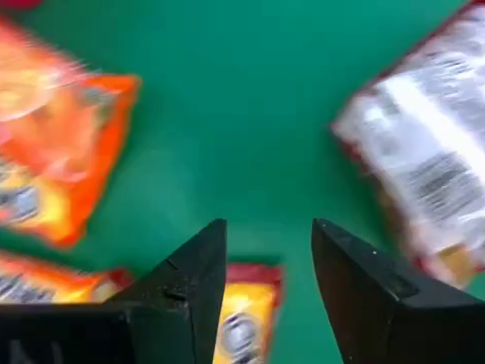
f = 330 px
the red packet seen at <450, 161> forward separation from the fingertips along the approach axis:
3.7 centimetres
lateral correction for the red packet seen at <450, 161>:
right
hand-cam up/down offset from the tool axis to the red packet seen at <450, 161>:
up 1.4 centimetres
